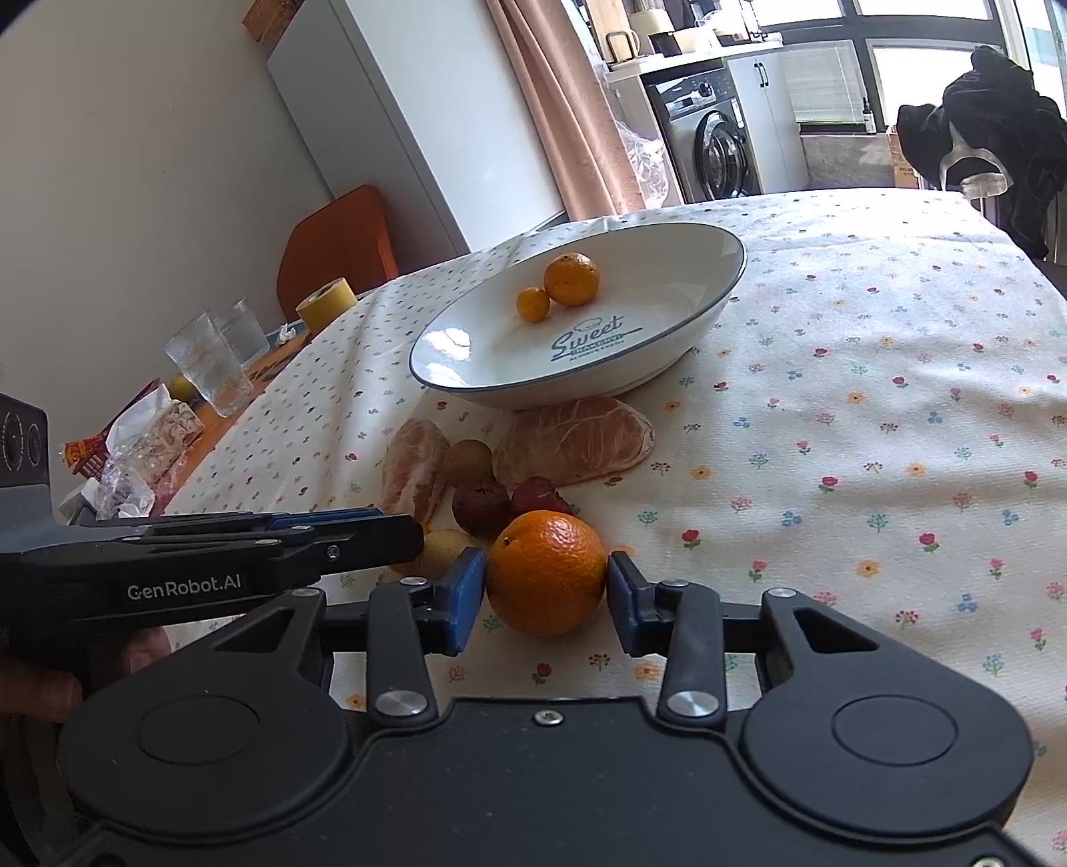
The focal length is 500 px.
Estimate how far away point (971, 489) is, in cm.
13.2
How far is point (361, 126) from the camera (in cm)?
95.4
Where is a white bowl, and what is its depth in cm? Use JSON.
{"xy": [668, 278], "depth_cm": 30.7}
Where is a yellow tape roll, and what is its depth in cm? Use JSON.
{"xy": [324, 305], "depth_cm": 58.6}
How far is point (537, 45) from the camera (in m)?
0.949
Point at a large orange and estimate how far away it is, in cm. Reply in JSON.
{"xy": [546, 570], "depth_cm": 12.8}
